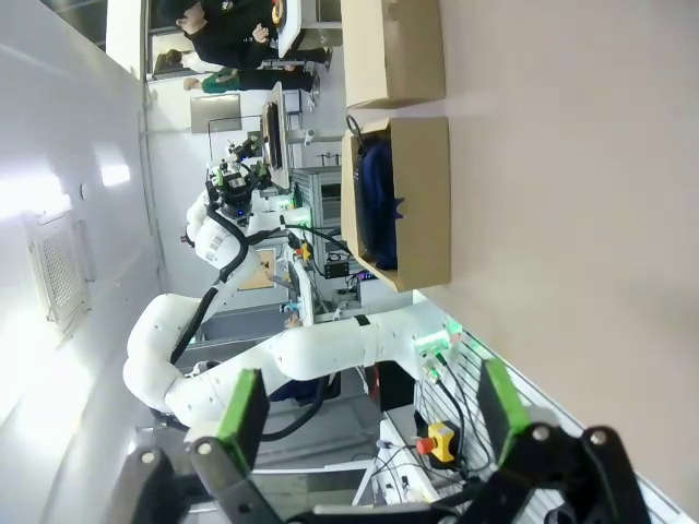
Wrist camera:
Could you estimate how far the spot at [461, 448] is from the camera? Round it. 86 centimetres
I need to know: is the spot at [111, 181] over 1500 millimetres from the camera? Yes
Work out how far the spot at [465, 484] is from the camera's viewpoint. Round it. 84 centimetres
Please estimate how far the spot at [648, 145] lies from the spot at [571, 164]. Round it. 9 centimetres
